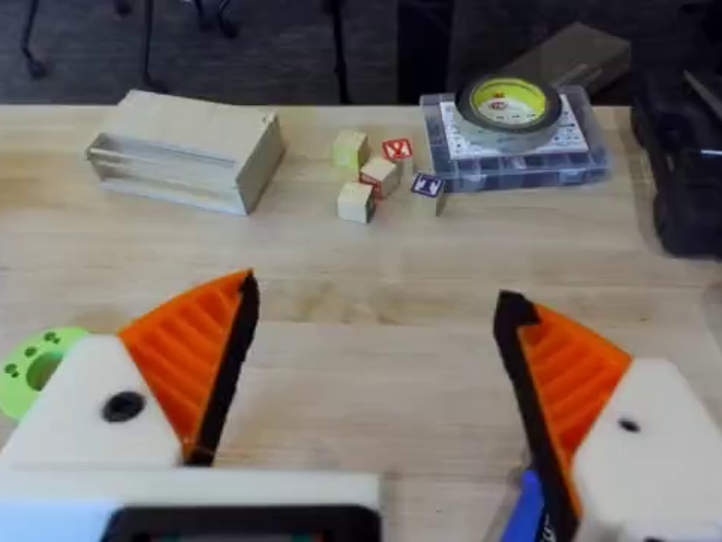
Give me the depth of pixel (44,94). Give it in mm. 2256mm
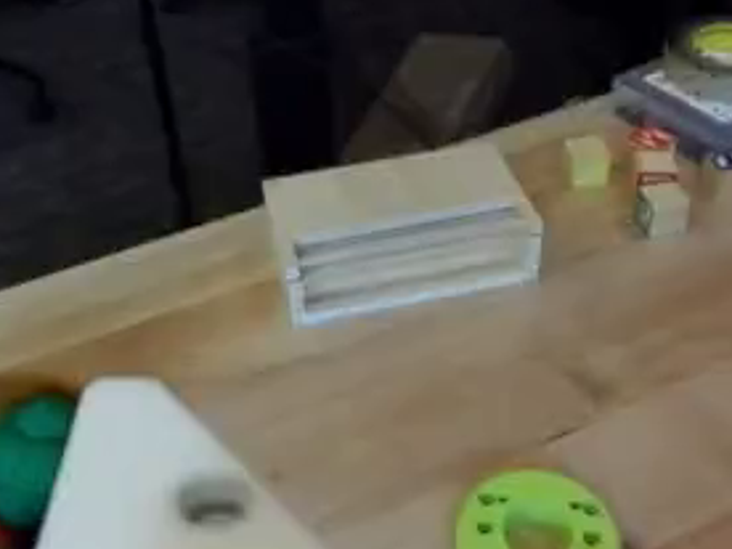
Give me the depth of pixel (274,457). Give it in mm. 601mm
